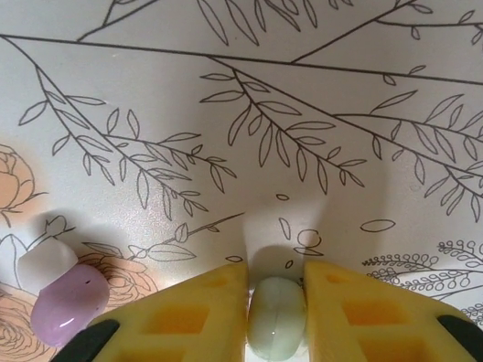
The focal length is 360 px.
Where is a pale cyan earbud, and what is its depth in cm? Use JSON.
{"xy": [277, 330], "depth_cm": 8.2}
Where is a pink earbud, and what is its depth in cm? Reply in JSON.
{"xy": [70, 304], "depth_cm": 8.1}
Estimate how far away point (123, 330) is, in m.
0.06
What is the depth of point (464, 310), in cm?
9.7
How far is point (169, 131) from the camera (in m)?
0.07
